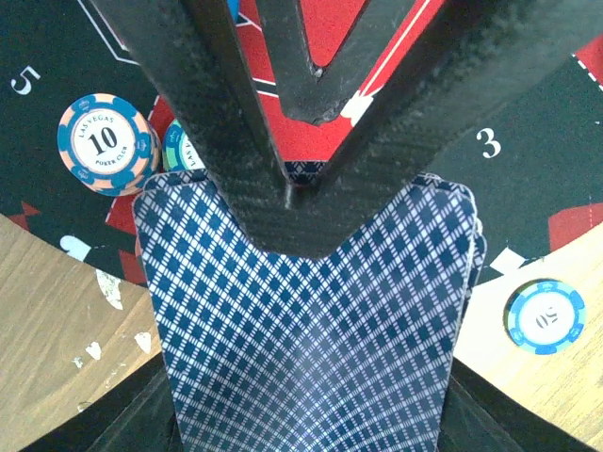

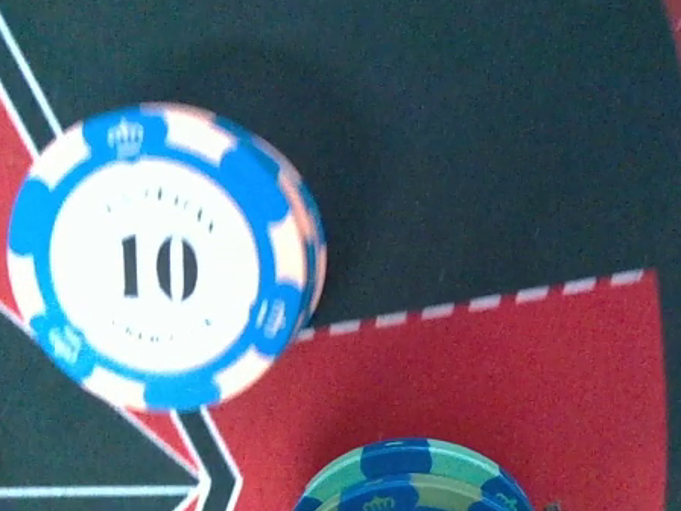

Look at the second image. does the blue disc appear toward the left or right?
Left.
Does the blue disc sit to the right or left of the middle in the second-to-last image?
Right.
